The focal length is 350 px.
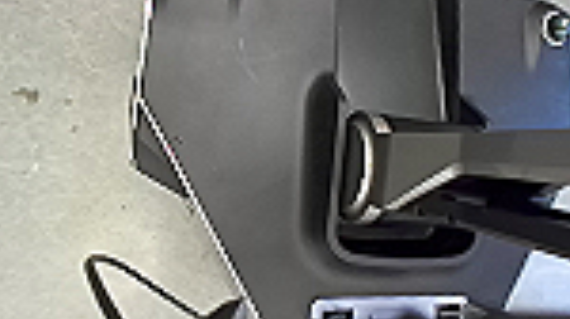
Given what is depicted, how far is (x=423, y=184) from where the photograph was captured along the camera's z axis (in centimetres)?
28.3

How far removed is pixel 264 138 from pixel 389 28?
269mm

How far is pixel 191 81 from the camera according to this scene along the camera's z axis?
0.40 m

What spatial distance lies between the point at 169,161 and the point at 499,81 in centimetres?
48.2

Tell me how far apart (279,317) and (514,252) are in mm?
355

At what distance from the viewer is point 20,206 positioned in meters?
0.64

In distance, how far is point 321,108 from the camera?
421 millimetres

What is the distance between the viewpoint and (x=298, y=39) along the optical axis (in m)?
0.43

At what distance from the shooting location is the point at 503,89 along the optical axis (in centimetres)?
50.8

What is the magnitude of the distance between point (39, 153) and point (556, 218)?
0.75 metres

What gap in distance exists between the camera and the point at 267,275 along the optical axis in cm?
39.0

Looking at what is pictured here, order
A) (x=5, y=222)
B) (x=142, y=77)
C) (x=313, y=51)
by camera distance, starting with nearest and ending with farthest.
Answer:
(x=142, y=77) → (x=313, y=51) → (x=5, y=222)

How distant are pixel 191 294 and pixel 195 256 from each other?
0.07 m

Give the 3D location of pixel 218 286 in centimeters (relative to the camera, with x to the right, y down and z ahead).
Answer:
(-13.5, 26.0, 70.8)

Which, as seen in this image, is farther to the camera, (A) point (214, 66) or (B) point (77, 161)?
(B) point (77, 161)

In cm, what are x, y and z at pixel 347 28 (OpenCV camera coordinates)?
(8.9, -18.7, 48.7)

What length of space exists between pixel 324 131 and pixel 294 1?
0.17 metres

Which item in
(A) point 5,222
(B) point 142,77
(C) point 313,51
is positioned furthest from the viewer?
(A) point 5,222

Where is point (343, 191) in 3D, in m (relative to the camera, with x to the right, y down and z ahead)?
(0.065, 0.035, 0.376)

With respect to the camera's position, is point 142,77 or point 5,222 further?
point 5,222

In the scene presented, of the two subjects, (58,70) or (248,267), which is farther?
(58,70)

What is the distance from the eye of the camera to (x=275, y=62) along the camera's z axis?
0.42m

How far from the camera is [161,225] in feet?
2.28
